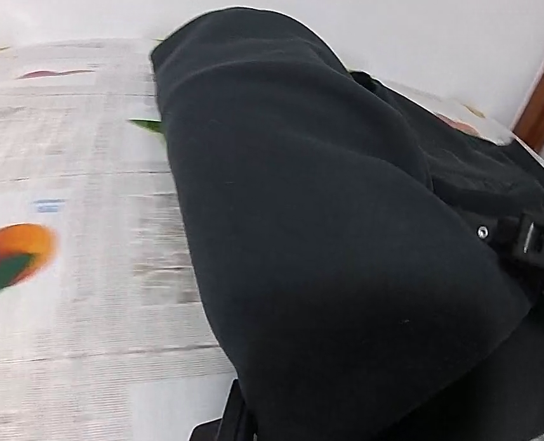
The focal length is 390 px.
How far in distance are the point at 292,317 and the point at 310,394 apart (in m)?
0.02

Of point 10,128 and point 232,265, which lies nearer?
point 232,265

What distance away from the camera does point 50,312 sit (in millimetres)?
130

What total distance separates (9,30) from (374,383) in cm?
50.4

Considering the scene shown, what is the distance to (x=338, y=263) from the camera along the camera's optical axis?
10.0cm

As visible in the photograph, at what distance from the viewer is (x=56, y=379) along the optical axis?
0.11m

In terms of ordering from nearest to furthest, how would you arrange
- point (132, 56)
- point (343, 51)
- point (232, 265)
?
point (232, 265) < point (132, 56) < point (343, 51)

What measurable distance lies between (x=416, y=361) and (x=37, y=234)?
0.539 feet

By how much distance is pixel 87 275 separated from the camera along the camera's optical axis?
148 mm

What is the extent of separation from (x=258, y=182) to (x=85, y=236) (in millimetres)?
91

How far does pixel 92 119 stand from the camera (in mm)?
241

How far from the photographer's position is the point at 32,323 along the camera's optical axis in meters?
0.12

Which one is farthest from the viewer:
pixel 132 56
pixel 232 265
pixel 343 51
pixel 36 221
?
pixel 343 51

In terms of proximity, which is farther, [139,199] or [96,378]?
[139,199]

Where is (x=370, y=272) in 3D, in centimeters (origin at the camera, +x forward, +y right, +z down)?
(9.7, 2.5, 1.3)

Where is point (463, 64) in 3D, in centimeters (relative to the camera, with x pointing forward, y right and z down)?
(53.3, 29.3, -26.1)

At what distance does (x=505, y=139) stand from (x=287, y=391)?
59.2 cm

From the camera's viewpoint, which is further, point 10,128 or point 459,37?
point 459,37

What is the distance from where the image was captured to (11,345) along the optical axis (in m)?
0.11

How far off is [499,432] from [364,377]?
7.5 centimetres

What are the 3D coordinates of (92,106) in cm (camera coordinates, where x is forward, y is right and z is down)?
(25.5, -12.9, -8.7)

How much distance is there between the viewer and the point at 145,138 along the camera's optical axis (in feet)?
0.78

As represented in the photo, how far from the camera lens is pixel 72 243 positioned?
159mm
